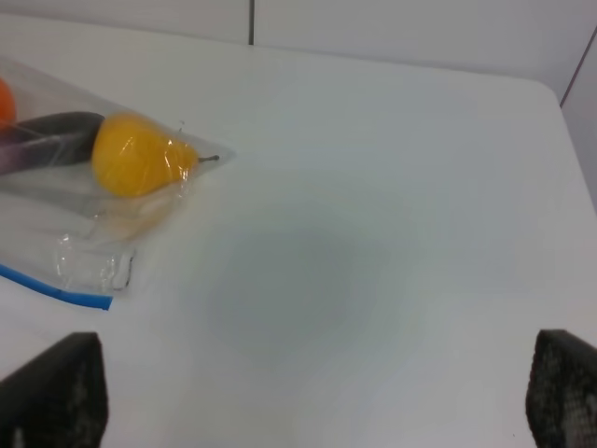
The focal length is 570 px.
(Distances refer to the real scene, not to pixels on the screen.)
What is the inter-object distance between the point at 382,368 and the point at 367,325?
0.122 feet

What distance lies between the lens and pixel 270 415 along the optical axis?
39.0 cm

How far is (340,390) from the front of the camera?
1.332 ft

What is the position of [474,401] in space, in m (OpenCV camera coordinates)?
(0.124, 0.126, 0.409)

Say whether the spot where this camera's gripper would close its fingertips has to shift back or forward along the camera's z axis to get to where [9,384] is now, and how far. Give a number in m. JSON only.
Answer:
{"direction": "back", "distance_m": 0.023}

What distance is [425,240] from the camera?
51.0 centimetres

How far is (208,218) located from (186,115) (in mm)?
151

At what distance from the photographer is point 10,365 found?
0.40m

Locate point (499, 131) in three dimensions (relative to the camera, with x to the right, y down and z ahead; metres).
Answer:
(0.218, -0.103, 0.626)

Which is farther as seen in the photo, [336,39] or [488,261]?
[336,39]

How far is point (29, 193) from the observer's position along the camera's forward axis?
1.661 feet

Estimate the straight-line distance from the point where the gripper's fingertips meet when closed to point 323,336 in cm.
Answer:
32.0

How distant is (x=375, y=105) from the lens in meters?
0.64

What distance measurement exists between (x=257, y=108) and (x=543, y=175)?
12.00 inches

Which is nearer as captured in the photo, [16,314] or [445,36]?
[16,314]

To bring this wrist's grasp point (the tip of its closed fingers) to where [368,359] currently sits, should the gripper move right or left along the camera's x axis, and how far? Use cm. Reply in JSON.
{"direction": "right", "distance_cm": 4.8}

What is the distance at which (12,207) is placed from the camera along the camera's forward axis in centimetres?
49.4

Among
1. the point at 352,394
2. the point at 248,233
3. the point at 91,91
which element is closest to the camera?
the point at 352,394

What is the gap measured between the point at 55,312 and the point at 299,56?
42.0cm

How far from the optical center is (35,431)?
0.10 meters

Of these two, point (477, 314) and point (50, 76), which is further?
point (50, 76)

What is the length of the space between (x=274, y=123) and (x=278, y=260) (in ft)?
0.61

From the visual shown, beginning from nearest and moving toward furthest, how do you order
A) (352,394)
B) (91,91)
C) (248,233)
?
1. (352,394)
2. (248,233)
3. (91,91)

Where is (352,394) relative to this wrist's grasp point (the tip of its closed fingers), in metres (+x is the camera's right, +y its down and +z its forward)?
(0.034, 0.090, 0.285)

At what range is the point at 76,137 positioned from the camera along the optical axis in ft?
1.70

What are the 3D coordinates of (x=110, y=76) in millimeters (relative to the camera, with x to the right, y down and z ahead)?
(-210, -165, 635)

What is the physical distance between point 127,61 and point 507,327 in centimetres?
49.5
